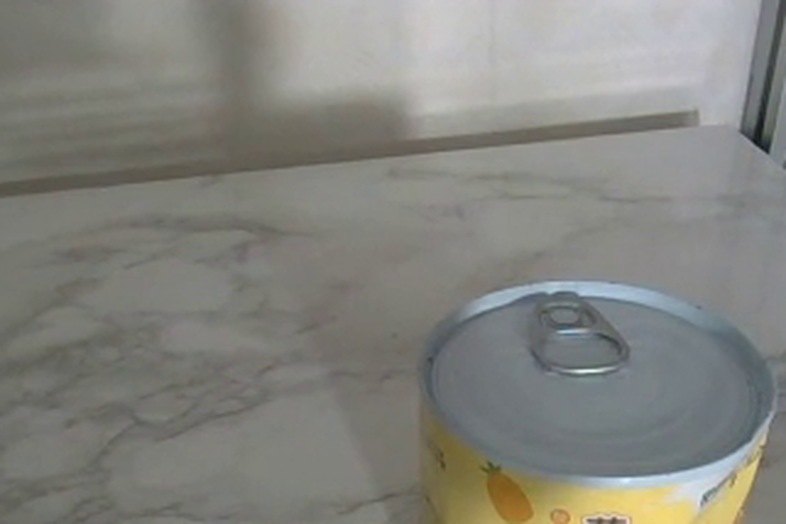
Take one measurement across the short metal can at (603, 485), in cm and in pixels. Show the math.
Real size: about 6.7 cm
Edges: (425, 483), (753, 487)
Size in pixels = sqrt((753 - 425)^2 + (487 - 483)^2) = 328 px
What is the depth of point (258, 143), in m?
0.481
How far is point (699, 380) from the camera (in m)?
0.203
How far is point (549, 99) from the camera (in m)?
0.487
